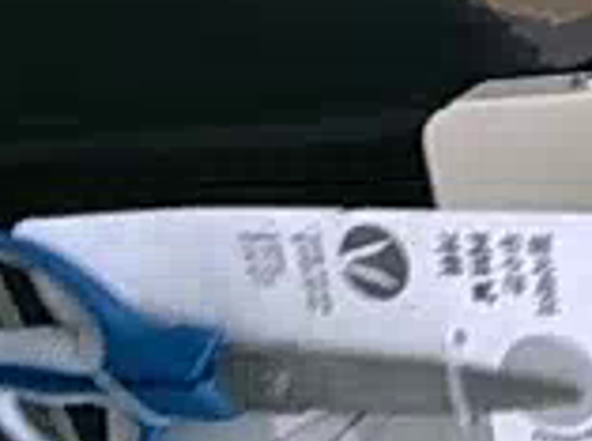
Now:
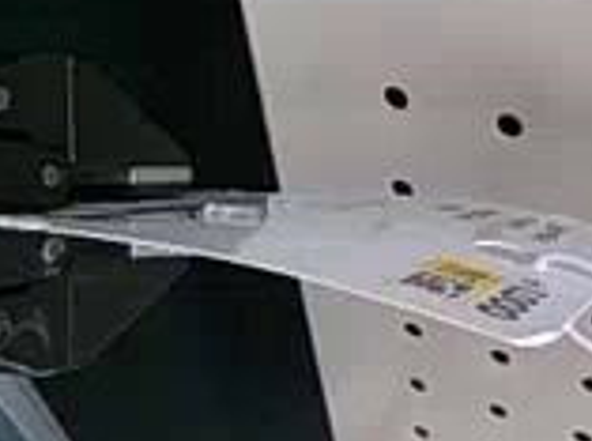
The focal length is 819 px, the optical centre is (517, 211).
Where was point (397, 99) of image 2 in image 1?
hidden
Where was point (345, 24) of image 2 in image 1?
[515, 175]
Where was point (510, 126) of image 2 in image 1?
out of view
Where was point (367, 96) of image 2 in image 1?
hidden
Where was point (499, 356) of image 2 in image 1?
out of view
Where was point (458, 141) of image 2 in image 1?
out of view
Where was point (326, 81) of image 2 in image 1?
hidden
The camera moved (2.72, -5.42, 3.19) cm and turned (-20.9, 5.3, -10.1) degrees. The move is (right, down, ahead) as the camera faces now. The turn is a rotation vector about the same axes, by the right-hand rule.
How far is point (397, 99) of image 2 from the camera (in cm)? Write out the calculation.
Same point in image 1: hidden, so can't triangulate
Depth ≈ 20.2 cm
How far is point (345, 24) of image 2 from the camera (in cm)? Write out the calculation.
Same point in image 1: (515, 175)
Lens distortion: small
With the camera's turn undone = (515, 175) rotated by (20.9, -5.3, 10.1) degrees = (470, -150)
Parallax in y = -150 − 24 = -174 px
Pixels from centre = -150 − 211 = -361 px
Depth = (focal length × move down − pixels from centre × move ahead) / parallax = (819 × (-5.42) − (-361) × 3.19) / (-174) = (-4438.98 − (-1151.59)) / (-174) = -3287.39 / (-174) = 18.9 cm
